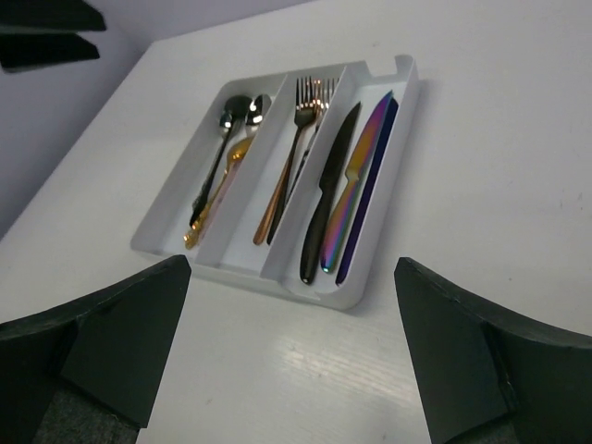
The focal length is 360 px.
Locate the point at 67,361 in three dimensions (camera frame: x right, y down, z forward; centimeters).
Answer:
(-5.0, 3.0, 7.6)

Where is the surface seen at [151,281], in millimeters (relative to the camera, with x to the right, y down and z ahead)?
(-49, 20, 116)

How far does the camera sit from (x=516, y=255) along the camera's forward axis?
256 millimetres

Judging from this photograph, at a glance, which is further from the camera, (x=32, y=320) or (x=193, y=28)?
(x=193, y=28)

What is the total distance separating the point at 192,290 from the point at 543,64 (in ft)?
1.32

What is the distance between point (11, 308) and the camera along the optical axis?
0.49m

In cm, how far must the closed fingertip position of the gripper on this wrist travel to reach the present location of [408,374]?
15.1

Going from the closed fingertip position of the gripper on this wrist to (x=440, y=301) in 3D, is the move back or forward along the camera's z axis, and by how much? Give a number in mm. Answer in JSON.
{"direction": "back", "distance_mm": 49}

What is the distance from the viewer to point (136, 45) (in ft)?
2.76

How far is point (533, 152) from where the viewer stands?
0.29 metres

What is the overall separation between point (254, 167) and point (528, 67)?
0.29m

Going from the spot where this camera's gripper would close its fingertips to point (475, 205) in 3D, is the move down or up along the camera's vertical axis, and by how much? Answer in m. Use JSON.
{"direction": "up", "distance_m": 0.030}

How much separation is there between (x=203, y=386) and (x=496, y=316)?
28.3 cm

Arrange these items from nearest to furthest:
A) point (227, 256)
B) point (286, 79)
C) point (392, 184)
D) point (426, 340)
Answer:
point (426, 340)
point (392, 184)
point (227, 256)
point (286, 79)

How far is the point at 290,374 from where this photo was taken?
281 millimetres

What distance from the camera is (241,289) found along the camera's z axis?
34.3 cm

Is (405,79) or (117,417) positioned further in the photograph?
(405,79)

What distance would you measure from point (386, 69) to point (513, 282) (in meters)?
0.27

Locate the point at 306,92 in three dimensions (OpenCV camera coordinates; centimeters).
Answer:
(0.3, -15.1, 43.1)

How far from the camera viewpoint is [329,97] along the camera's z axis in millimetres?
420

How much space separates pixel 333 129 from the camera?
0.38 m

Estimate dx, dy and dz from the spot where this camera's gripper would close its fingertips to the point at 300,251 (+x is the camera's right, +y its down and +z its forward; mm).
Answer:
(2, 10, 183)

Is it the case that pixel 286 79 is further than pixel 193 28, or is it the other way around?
pixel 193 28

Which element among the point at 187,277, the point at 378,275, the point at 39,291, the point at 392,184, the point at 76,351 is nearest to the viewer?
the point at 76,351

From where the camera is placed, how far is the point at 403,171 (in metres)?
0.34

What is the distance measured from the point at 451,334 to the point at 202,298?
0.996 feet

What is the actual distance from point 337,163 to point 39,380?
32.0 centimetres
